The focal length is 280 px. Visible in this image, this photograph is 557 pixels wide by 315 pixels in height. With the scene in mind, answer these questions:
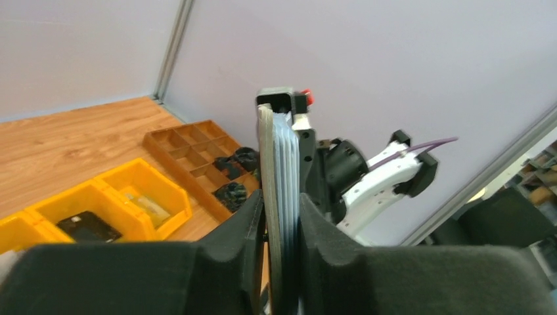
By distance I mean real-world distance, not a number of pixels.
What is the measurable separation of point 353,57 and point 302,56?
0.485ft

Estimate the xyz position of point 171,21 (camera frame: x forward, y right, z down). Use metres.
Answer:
(0.910, -0.362, -0.451)

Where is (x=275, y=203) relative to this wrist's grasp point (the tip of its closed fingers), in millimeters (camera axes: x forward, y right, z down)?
(-36, -2, -1)

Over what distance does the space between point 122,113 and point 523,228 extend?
2.585m

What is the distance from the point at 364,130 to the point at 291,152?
2.527 feet

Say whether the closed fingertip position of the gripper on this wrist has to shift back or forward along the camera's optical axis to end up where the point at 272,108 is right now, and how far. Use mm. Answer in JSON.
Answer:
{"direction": "forward", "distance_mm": 171}

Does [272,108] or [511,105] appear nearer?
[272,108]

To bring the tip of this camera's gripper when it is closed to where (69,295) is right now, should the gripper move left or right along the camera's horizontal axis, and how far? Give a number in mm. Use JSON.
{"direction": "left", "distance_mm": 23}

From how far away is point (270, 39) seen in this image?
0.853 metres

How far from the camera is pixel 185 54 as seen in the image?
3.204ft

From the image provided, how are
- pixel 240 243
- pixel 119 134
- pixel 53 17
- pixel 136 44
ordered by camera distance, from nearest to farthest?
pixel 240 243, pixel 53 17, pixel 119 134, pixel 136 44

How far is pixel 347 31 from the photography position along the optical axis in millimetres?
770

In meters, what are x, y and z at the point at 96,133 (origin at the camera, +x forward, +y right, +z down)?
(0.752, -0.501, -0.072)

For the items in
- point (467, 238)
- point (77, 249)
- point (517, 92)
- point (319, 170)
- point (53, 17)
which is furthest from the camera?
point (467, 238)

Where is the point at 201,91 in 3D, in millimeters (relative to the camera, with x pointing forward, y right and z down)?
(1005, -292, -245)

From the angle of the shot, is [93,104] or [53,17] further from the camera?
[93,104]

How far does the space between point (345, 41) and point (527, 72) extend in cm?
43.8

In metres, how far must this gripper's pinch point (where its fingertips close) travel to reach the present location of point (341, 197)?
0.282

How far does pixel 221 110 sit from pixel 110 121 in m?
0.344

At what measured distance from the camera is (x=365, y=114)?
32.58 inches

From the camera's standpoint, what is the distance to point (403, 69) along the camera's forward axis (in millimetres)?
751

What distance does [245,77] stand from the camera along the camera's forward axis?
36.49 inches

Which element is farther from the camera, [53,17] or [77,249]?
[53,17]

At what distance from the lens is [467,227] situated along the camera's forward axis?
2.362 meters

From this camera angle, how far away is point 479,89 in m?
0.706

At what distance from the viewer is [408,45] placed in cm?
72.9

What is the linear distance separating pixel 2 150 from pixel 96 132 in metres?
0.195
